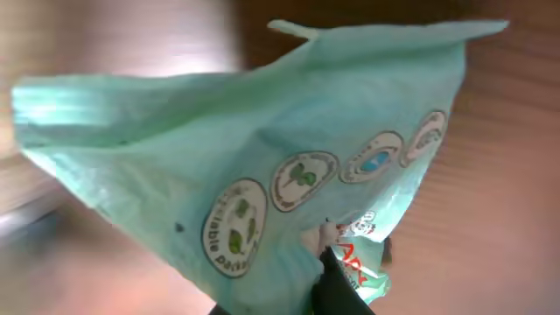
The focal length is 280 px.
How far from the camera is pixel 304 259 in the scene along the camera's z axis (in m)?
0.071

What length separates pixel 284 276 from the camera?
0.223 feet

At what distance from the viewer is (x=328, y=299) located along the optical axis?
0.207ft

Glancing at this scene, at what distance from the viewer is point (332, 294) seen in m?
0.064
